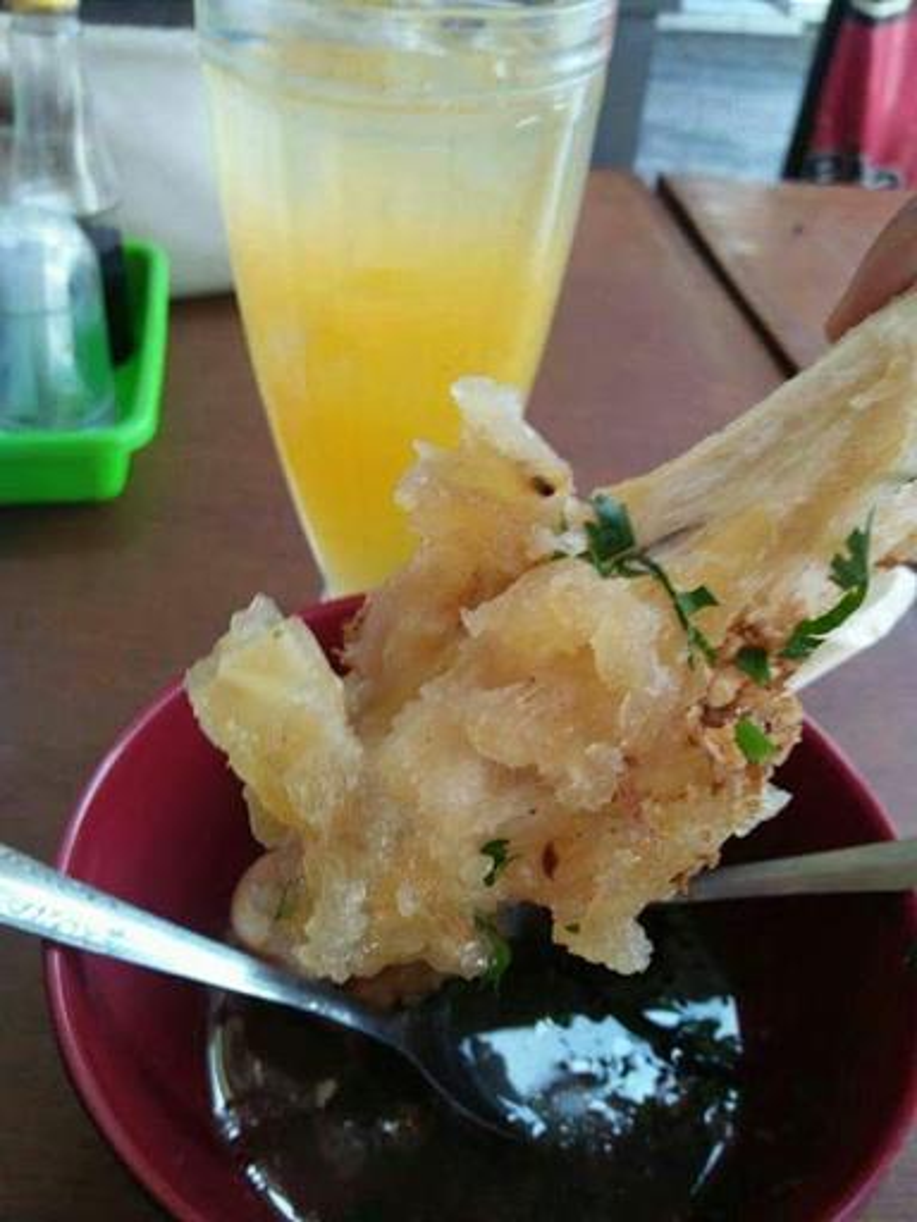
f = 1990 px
(1) Is the chopped green herb garnish near (641, 564) in excess of 70cm from the lens?
Solution: No.
(2) How much is the distance from the chopped green herb garnish near (641, 564) to the spot at (688, 531)? Answer in centimeters.
Solution: Roughly 0.9cm.
(3) Is distance camera to the spot at (624, 803) smaller than 15cm?
Solution: No.
(4) Judging from the image, how far is the spot at (146, 1020) from the spot at (624, 803)? Answer in centimeters.
Solution: Roughly 7.6cm.
(5) Give me the depth of the spot at (146, 1020). Answer in centimeters.
Solution: Roughly 28.6cm.
